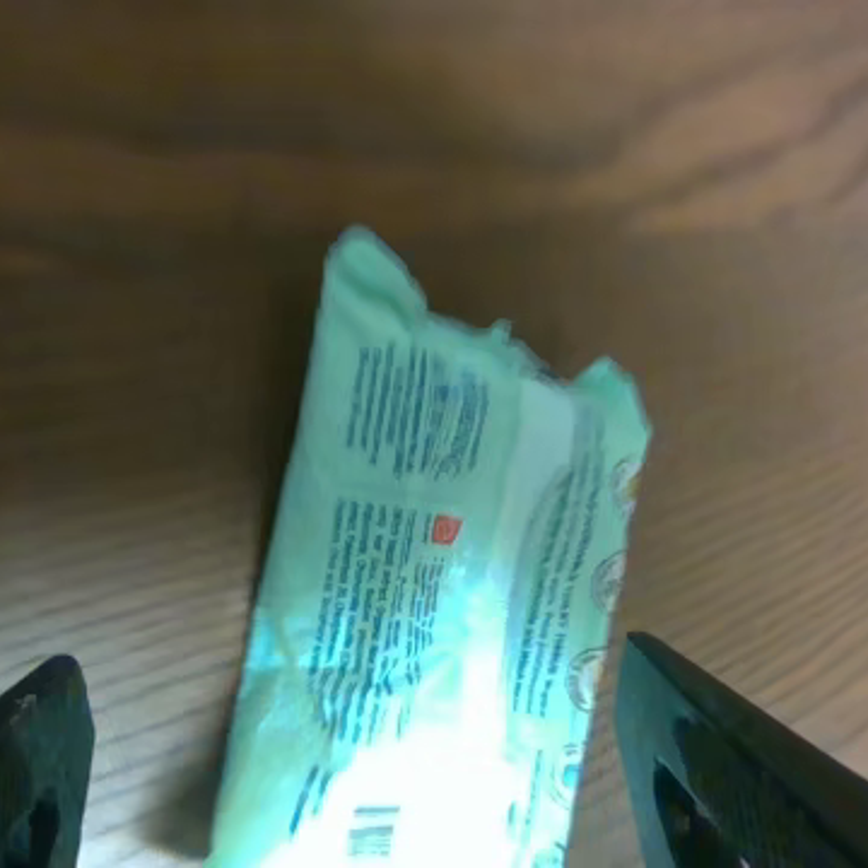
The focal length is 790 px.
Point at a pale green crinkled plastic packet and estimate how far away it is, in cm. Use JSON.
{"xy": [442, 570], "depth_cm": 13.6}
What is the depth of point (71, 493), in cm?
13.6
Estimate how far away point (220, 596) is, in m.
0.15
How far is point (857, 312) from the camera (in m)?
0.25
